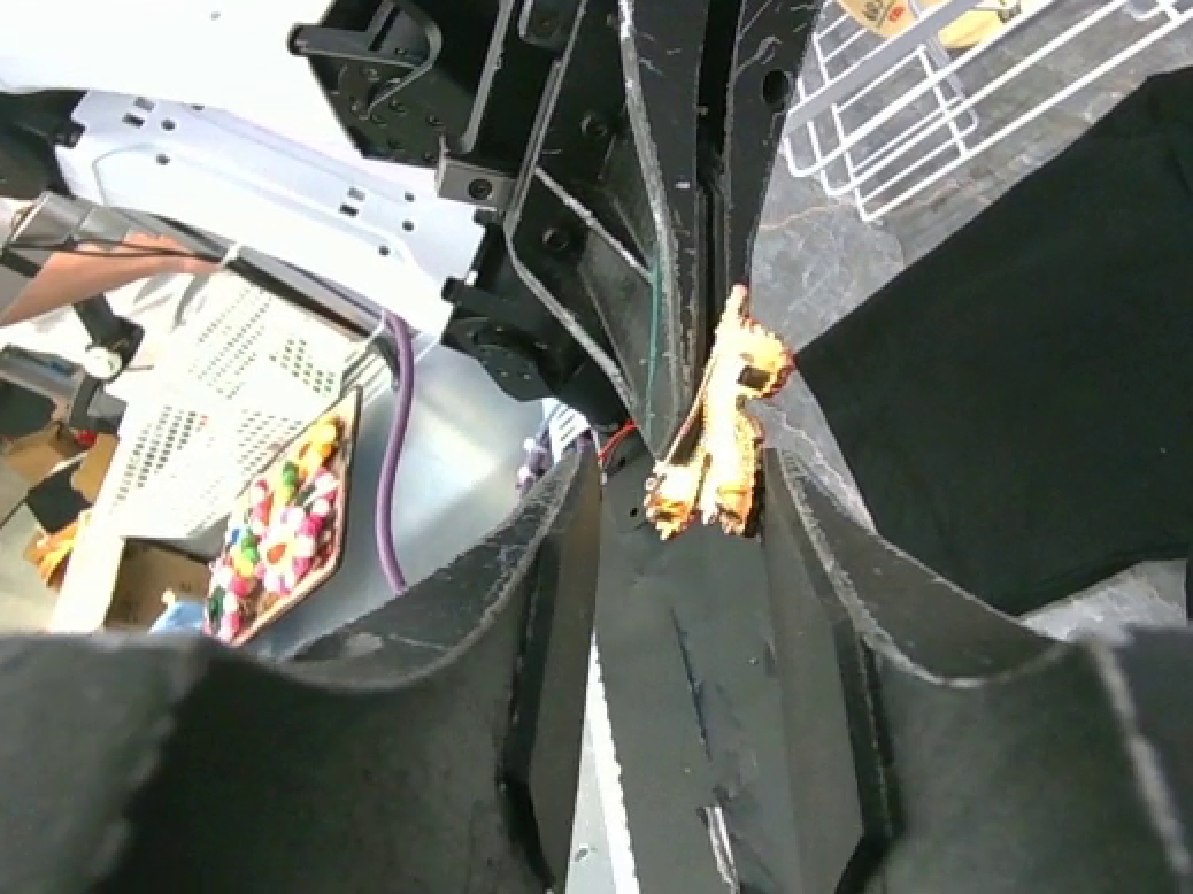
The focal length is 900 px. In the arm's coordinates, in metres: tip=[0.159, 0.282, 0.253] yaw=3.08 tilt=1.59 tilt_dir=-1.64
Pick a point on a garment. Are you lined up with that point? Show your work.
Garment: at (1166, 355)
Going straight down, the gripper lands at: (715, 491)
Offset right in the picture: about 0.056 m
Offset up in the picture: about 0.148 m
Picture right, in the arm's axes = (cos(yaw), sin(yaw)) = (cos(3.08), sin(3.08)) = (-0.998, 0.062)
Picture up, in the arm's axes = (-sin(yaw), cos(yaw)) = (-0.062, -0.998)
Move = offset right * picture right + offset up * picture up = 0.056 * (-0.998, 0.062) + 0.148 * (-0.062, -0.998) = (-0.065, -0.144) m
New position = tip + move = (0.159, 0.282) + (-0.065, -0.144) = (0.094, 0.138) m
Distance to move = sqrt((-0.065)^2 + (-0.144)^2) = 0.158 m
Lined up (within 0.02 m)? 0.158 >= 0.02, so no
